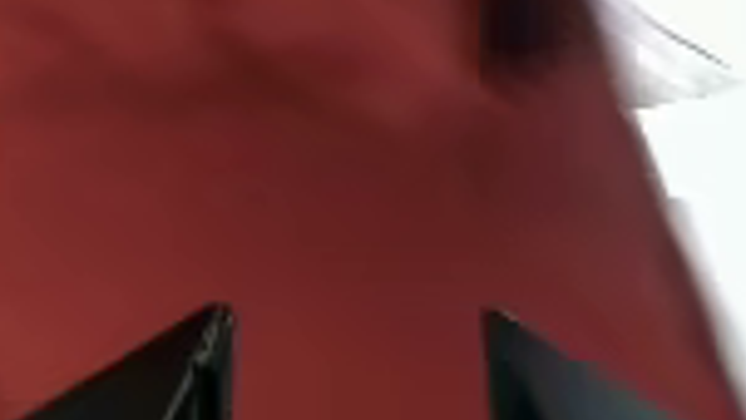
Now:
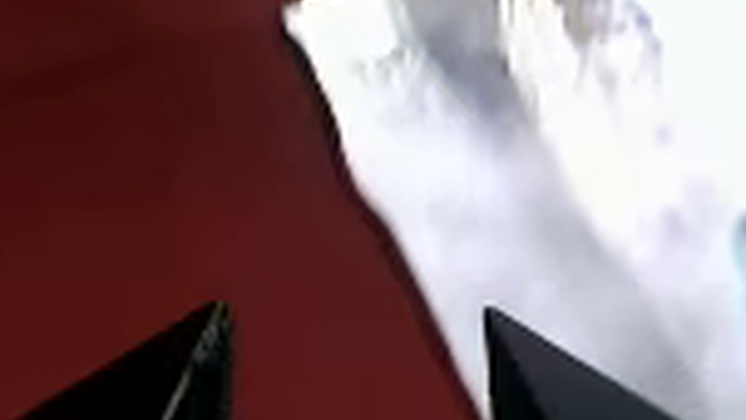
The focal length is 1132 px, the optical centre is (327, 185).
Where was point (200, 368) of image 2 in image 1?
on the gripper
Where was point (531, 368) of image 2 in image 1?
on the gripper
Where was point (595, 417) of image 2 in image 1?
on the gripper
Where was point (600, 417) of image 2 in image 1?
on the gripper
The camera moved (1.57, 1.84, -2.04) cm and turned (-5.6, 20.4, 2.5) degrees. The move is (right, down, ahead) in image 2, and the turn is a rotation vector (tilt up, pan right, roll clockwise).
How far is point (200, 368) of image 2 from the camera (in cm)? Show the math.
Match in image 1: it moves with the camera, so can't triangulate
Estimated depth ≈ 14.3 cm
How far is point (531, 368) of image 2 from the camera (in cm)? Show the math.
Match in image 1: it moves with the camera, so can't triangulate
Estimated depth ≈ 14.0 cm
